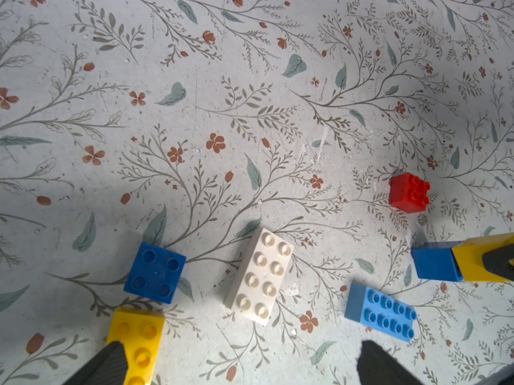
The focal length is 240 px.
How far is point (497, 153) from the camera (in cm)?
35.6
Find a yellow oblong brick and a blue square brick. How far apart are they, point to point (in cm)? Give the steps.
Yellow oblong brick: pixel (138, 359), depth ≈ 14.9 cm
Blue square brick: pixel (155, 271), depth ≈ 16.2 cm
Difference in the image plane ≈ 4.9 cm
Depth difference = 16.2 − 14.9 = 1.3 cm
Total distance = √(difference in the image plane² + depth difference²) = √(4.9² + 1.3²) = 5.1 cm
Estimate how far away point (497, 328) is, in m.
0.304
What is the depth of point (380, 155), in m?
0.274
